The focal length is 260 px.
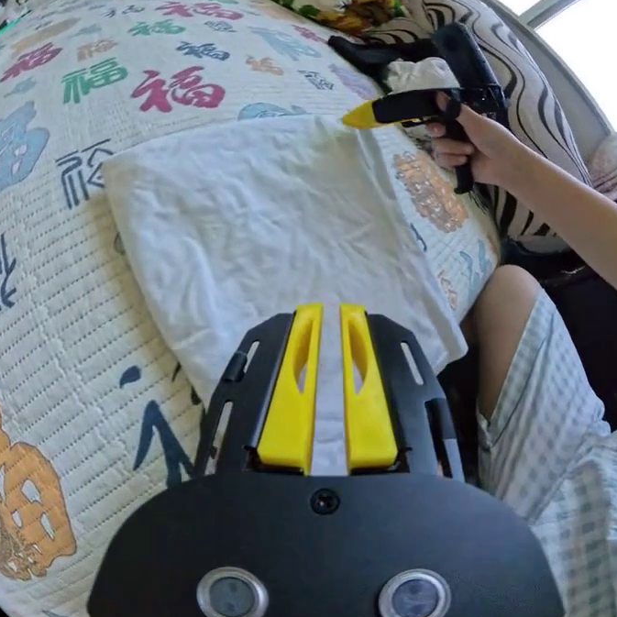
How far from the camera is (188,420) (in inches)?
5.95

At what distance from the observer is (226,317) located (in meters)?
0.175

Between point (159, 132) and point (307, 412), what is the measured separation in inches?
10.74

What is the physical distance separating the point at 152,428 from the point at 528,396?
391mm

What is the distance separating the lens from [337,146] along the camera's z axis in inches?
10.83

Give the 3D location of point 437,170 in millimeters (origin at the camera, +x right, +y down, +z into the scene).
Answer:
(247, -266, 415)

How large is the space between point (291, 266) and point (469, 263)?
0.308 metres

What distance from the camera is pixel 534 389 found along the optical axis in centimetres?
24.0

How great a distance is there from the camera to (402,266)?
265 mm

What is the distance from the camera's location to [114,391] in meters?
0.135

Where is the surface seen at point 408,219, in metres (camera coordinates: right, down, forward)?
(0.129, -0.116, 0.307)

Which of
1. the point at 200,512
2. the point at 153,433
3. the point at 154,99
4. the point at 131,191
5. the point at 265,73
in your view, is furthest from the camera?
the point at 265,73

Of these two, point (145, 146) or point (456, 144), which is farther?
point (456, 144)

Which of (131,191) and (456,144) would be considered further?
(456,144)

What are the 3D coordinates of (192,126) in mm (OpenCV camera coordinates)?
(-121, -182, 208)

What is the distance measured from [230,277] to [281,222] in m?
0.069

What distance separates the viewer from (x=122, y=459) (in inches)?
4.82

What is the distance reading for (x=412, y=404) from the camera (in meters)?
0.071

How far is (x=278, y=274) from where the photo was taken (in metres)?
0.201

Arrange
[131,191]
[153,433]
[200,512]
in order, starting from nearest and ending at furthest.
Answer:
1. [200,512]
2. [153,433]
3. [131,191]

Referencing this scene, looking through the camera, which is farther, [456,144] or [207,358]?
[456,144]

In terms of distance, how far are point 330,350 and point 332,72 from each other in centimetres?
52.3

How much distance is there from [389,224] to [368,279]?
8.1 centimetres
